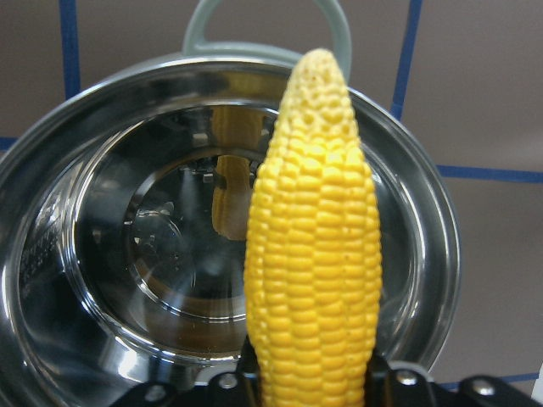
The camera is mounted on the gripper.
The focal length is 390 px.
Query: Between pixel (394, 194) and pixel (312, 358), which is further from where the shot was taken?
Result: It's pixel (394, 194).
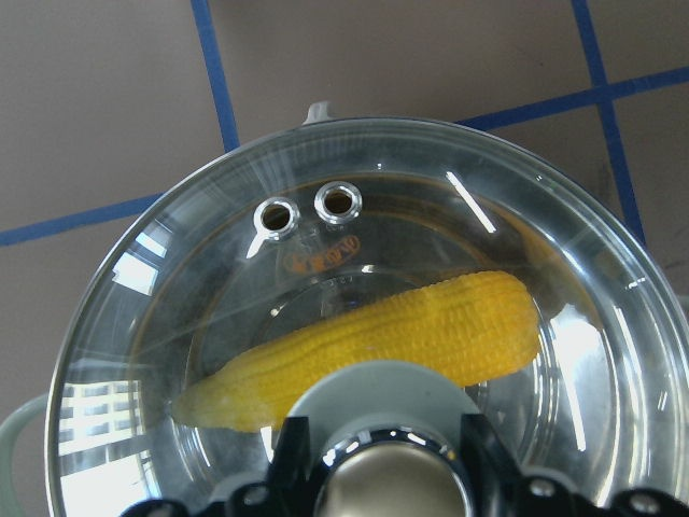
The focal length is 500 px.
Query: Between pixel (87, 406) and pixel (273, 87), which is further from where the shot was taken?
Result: It's pixel (273, 87).
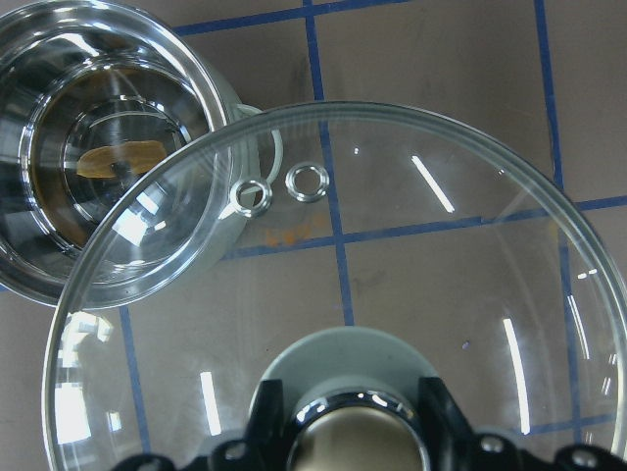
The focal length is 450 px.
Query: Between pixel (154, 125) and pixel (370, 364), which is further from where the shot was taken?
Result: It's pixel (154, 125).
